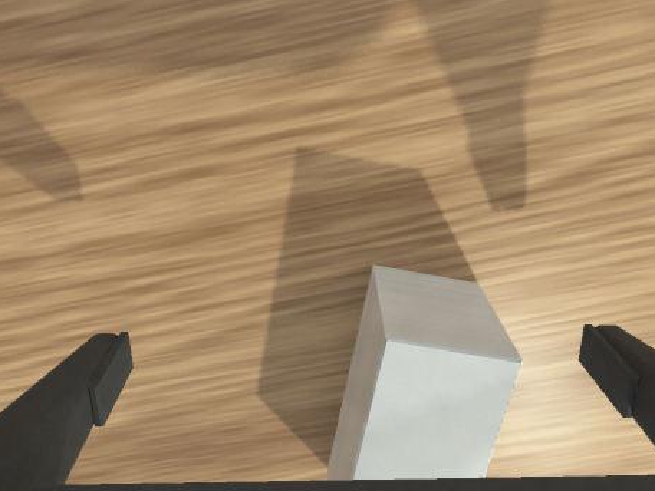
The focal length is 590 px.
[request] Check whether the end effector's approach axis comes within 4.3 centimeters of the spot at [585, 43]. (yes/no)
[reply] No.
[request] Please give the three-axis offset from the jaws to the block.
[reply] Right: 1.5 centimeters, down: 0.5 centimeters, back: 0.8 centimeters.
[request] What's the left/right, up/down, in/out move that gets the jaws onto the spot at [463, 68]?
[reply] Right: 2.9 centimeters, up: 5.9 centimeters, forward: 3.7 centimeters.
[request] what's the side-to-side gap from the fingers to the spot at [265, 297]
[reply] Left: 2.4 centimeters.
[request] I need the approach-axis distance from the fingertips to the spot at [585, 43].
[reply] 3.6 centimeters.
